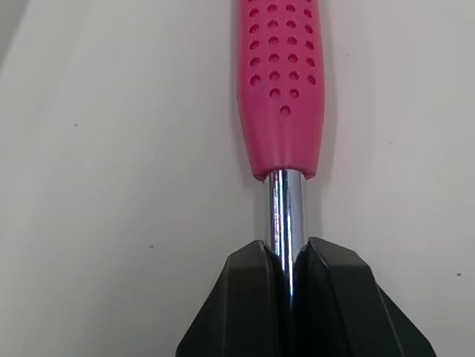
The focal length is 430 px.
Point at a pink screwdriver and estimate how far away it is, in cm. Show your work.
Location: (280, 57)
Opposite edges: (243, 127), (322, 127)
Span in the image = 322 − 243 = 79 px
Actual span ≈ 1.9 cm
Distance = focal length × actual span ÷ span in the image = 430 × 1.9 ÷ 79 = 10.3 cm
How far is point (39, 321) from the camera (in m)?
0.097
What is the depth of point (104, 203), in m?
0.105
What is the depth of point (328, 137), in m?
0.107
